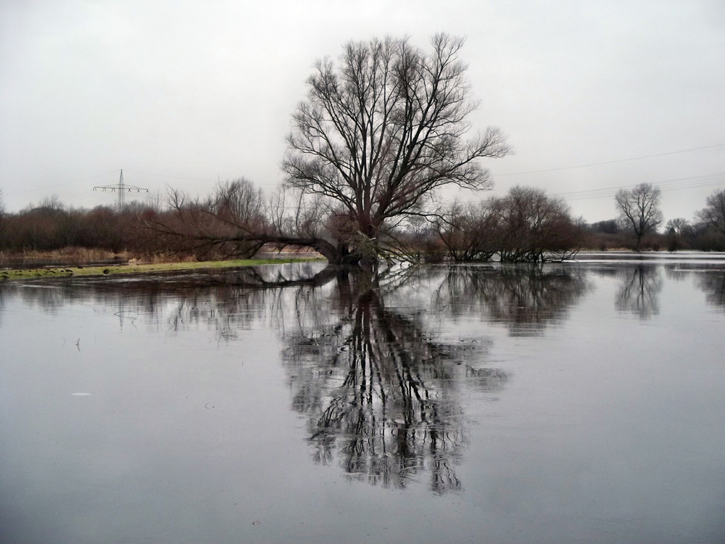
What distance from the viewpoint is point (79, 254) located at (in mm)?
53000

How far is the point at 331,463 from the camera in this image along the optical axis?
476 centimetres

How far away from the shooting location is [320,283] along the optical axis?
25234 mm

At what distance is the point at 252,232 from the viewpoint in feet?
139

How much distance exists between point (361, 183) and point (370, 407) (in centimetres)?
3708

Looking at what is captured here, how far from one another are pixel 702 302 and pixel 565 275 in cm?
1329

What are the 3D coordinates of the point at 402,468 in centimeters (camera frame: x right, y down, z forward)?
(31, 151, 466)

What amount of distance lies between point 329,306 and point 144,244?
29137 mm

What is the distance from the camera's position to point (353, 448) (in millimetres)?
5062

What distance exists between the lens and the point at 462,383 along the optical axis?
7.34 metres

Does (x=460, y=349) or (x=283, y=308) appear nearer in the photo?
(x=460, y=349)

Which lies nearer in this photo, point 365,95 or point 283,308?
point 283,308

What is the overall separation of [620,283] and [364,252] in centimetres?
1908

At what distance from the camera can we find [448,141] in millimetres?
40875

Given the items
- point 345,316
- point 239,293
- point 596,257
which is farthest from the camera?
point 596,257

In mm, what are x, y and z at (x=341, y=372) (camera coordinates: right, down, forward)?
(-280, 1314, 7895)

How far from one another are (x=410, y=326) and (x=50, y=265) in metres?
33.9

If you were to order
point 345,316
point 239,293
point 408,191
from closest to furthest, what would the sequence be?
point 345,316, point 239,293, point 408,191

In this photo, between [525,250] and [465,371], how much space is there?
137 feet

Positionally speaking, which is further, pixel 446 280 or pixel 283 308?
pixel 446 280

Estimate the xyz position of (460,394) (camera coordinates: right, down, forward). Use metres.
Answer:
(1.11, 1.38, 6.80)

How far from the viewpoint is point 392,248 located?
42875 millimetres

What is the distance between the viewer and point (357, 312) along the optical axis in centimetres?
1465
